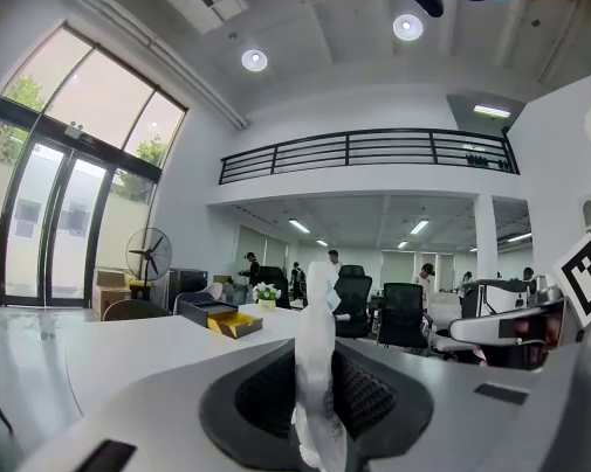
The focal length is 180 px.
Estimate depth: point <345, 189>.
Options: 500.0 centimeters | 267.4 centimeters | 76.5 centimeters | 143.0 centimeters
267.4 centimeters
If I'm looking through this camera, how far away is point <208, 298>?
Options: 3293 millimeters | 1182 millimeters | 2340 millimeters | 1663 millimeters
1182 millimeters
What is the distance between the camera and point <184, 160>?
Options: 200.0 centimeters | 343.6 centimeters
343.6 centimeters
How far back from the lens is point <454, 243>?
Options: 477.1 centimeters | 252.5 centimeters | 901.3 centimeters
477.1 centimeters
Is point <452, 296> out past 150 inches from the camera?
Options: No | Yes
No
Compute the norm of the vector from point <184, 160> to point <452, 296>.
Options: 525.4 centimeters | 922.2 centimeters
525.4 centimeters
